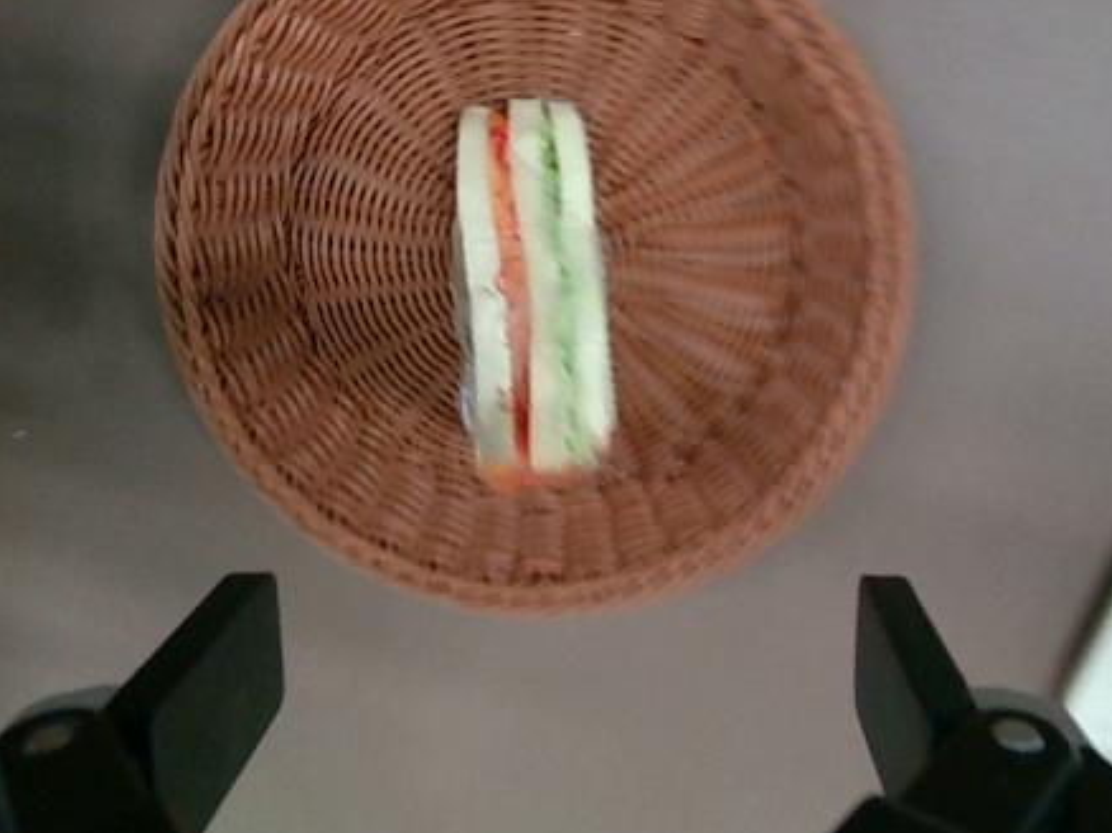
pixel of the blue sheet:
No blue sheet in this image.
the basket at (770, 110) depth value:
16 inches.
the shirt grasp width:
Can't see any shirt.
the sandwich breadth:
2 inches.
